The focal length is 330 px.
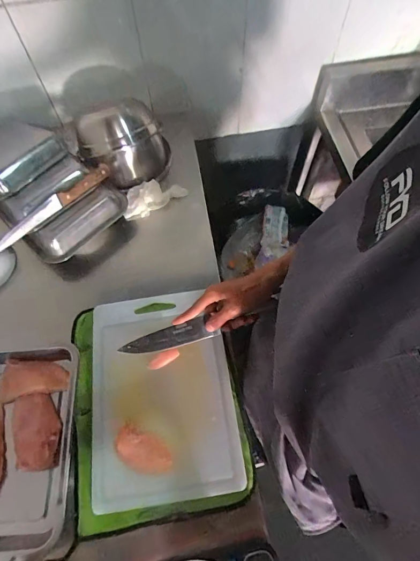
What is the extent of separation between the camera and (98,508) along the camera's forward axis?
50.4 centimetres

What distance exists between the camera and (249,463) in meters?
0.527

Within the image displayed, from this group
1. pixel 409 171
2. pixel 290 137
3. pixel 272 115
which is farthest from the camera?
pixel 290 137

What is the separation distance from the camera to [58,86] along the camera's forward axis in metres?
0.962

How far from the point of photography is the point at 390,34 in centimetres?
84.0

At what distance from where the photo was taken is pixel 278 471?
18.22 inches

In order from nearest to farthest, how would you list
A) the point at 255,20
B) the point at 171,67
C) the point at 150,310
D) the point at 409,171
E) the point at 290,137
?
the point at 409,171
the point at 150,310
the point at 255,20
the point at 171,67
the point at 290,137

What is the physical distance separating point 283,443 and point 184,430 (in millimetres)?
180

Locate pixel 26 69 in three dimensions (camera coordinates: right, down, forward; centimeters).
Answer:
(-42.3, -48.4, 75.8)

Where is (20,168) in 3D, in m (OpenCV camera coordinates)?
(-0.394, -0.234, 0.685)

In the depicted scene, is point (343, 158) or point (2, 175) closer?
point (2, 175)

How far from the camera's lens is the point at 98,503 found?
0.505 m

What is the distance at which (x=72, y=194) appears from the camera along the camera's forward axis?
2.200 feet

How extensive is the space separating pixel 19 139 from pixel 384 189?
88.6 centimetres

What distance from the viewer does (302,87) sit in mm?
936

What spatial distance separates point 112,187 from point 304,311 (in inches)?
21.85

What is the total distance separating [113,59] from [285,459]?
0.928m

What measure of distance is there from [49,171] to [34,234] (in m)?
0.138

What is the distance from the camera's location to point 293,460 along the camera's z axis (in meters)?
0.428

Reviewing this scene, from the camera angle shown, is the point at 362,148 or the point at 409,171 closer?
the point at 409,171

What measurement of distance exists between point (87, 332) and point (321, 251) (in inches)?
18.24

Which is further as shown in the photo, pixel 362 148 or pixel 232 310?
pixel 362 148

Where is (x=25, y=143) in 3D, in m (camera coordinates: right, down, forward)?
(-0.480, -0.356, 0.856)
